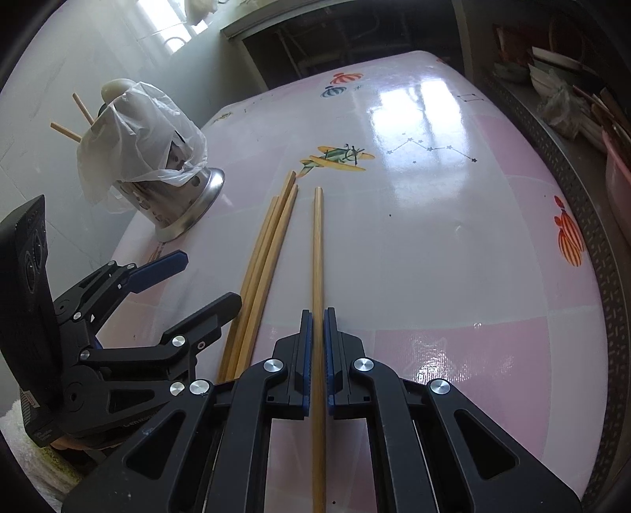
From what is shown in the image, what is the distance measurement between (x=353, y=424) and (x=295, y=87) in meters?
0.53

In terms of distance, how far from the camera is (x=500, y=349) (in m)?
0.09

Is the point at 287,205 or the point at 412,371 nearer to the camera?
the point at 412,371

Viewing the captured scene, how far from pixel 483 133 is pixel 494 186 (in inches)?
2.82

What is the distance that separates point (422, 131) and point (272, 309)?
196mm

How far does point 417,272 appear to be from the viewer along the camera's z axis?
0.12 metres

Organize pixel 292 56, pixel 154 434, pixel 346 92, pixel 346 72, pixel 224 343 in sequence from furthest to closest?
1. pixel 292 56
2. pixel 346 72
3. pixel 346 92
4. pixel 224 343
5. pixel 154 434

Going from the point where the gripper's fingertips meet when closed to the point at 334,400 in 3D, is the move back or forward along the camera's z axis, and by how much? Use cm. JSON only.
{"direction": "back", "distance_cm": 6.3}

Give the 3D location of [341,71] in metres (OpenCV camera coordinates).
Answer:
(0.039, -0.384, 0.383)

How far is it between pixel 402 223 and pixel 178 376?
0.15 metres

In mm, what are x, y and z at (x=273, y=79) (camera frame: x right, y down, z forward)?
(-269, -1004, 1055)

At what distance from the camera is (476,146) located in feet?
0.51

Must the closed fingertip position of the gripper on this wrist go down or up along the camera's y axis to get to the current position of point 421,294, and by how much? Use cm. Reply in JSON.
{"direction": "up", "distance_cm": 1.9}

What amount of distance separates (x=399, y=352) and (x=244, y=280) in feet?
0.36

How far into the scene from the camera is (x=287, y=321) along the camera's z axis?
0.450ft

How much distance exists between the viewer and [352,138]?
0.703 ft

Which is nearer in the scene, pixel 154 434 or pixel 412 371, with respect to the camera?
pixel 154 434

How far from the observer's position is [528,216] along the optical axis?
0.360ft

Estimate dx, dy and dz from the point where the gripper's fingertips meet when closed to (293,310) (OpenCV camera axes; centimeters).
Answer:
(-1.8, -0.7, 1.0)

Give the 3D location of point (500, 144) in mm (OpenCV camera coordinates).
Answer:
(151, -97, 146)

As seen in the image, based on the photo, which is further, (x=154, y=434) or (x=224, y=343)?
(x=224, y=343)

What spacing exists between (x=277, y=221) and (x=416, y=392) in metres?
0.15

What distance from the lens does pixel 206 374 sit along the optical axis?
13.6cm

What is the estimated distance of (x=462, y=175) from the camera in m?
0.14

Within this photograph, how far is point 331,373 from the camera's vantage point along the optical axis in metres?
0.08

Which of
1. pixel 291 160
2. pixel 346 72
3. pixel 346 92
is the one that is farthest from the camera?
pixel 346 72

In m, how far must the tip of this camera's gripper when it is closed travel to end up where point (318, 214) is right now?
0.08
